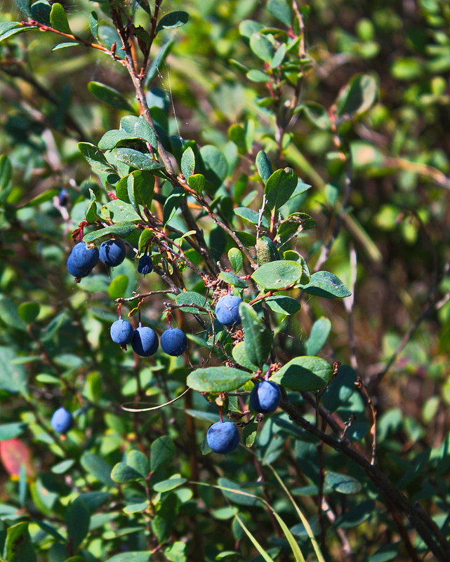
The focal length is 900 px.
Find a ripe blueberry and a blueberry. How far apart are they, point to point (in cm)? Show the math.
Ripe blueberry: at (222, 437), depth ≈ 27.3 cm
Blueberry: at (82, 259), depth ≈ 27.8 cm
Difference in the image plane ≈ 6.9 cm
Depth difference = 27.8 − 27.3 = 0.5 cm
Total distance = √(difference in the image plane² + depth difference²) = √(6.9² + 0.5²) = 6.9 cm
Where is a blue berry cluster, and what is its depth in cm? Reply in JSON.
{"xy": [148, 339], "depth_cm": 28.4}
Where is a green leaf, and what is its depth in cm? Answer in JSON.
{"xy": [217, 379], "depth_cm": 25.6}
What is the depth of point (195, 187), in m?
0.29
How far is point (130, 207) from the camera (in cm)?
29.2
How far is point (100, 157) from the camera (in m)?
0.30
